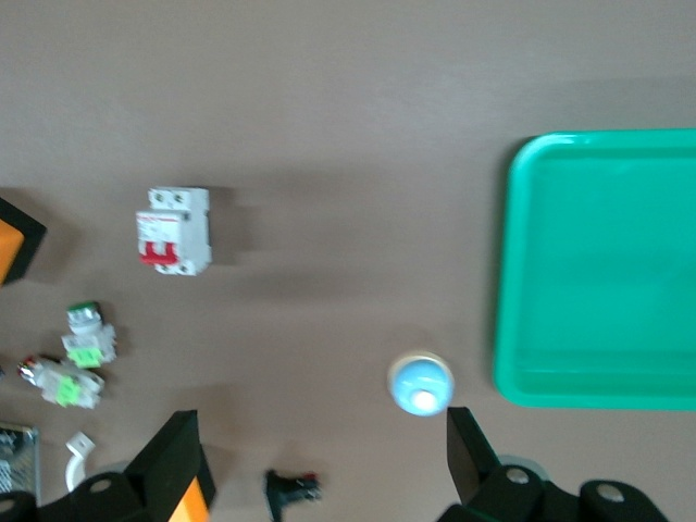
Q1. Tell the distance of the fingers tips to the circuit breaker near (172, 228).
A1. roughly 0.252 m

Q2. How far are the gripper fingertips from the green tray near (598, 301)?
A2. About 0.359 m.

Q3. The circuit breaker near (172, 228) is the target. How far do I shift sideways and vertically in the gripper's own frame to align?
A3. Left: 0.138 m; up: 0.066 m.

